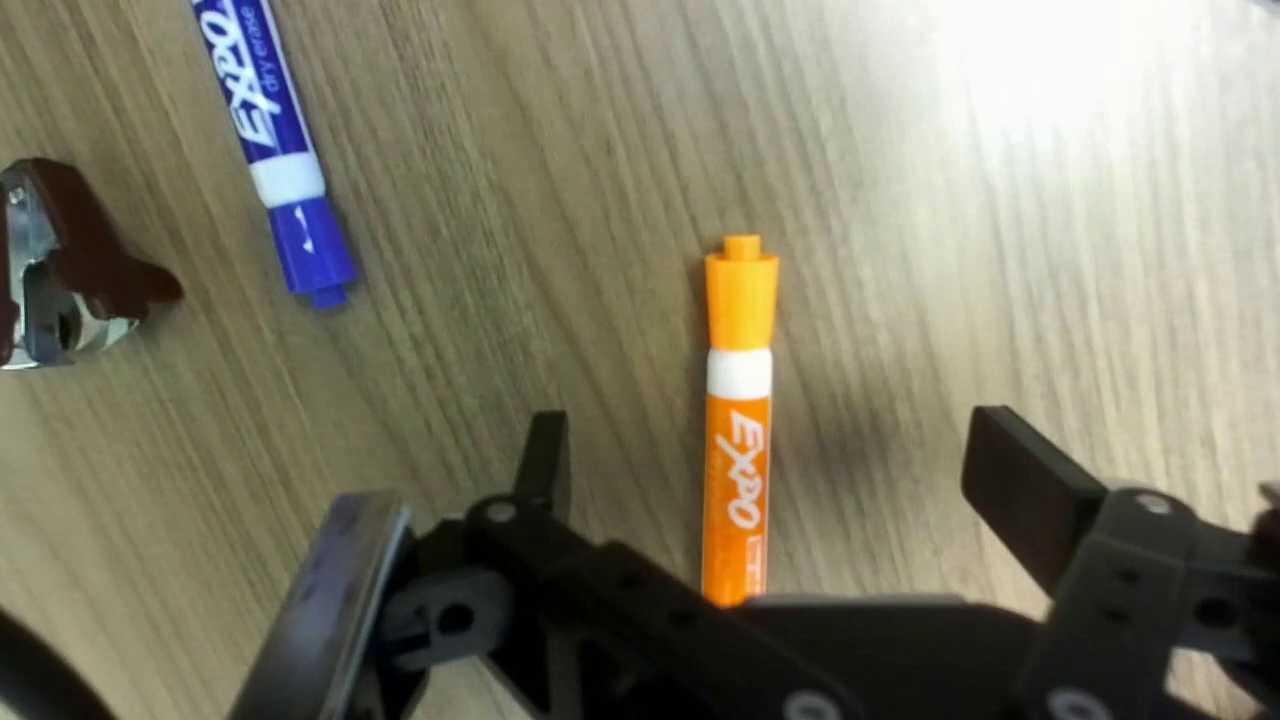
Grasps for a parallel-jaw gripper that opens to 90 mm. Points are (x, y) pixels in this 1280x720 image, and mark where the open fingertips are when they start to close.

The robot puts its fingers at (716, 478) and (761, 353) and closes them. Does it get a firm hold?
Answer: No

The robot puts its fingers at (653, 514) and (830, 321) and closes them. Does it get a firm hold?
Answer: No

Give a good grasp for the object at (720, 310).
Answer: [[668, 415], [809, 419]]

